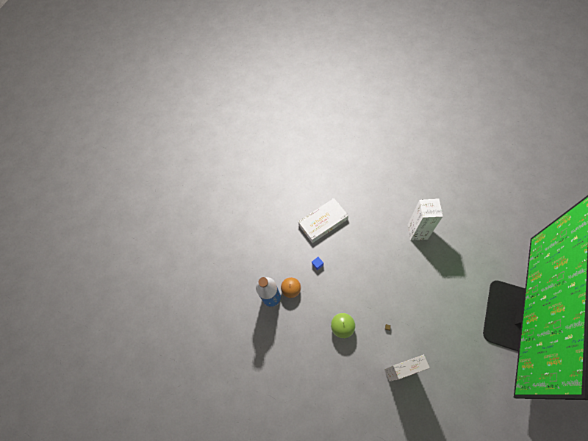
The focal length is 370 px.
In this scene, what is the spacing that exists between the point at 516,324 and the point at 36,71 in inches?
98.01

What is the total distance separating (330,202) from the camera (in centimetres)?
145.8

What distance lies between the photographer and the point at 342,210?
143.9 cm

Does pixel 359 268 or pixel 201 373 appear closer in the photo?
pixel 201 373

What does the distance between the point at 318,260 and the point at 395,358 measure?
41.9cm

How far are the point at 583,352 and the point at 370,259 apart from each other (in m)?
0.678

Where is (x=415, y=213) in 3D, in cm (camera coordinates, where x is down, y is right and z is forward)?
(-2.5, 42.9, 131.0)

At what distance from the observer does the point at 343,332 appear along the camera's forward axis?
121.6 cm

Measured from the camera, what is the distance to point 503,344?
1218mm

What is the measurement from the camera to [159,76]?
6.154ft

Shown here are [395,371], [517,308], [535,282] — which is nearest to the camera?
[395,371]

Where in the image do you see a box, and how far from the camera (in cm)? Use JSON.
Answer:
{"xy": [323, 220], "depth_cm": 142.6}

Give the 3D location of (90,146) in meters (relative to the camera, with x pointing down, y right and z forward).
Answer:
(-0.341, -0.942, 1.714)

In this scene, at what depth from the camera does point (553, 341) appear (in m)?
0.970

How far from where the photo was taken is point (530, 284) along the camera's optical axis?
46.93 inches

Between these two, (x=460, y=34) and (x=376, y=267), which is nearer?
(x=376, y=267)

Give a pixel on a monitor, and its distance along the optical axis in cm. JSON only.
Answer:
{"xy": [547, 312], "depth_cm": 103.6}

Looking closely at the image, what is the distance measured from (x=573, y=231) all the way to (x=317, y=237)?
0.784 meters

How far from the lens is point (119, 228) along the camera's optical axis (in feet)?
4.987
